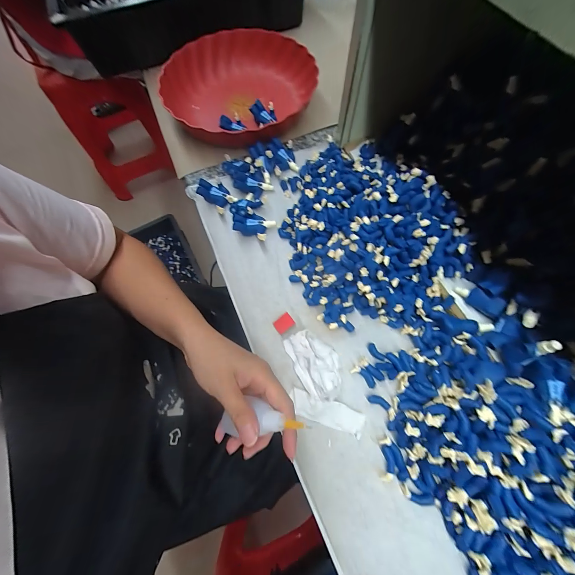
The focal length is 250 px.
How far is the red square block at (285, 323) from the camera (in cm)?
30.0
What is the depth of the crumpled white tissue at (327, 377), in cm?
27.3
